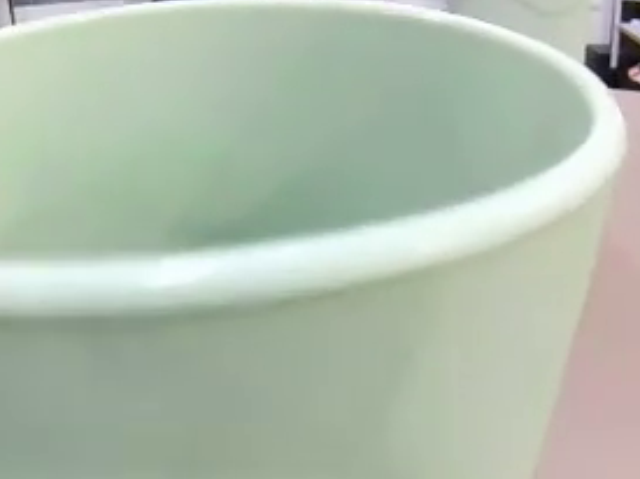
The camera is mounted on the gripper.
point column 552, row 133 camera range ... 3.3 inches
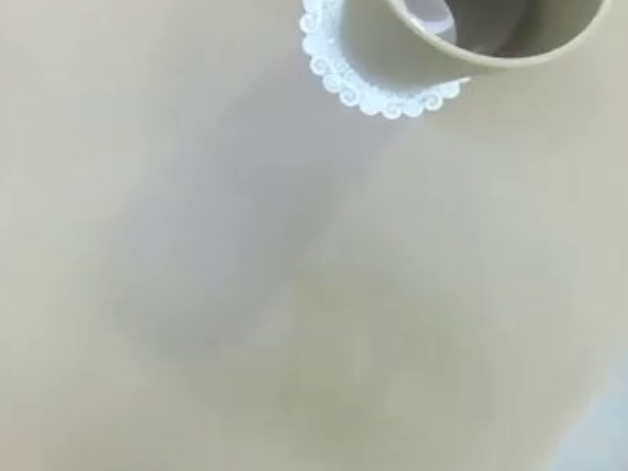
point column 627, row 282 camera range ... 15.1 inches
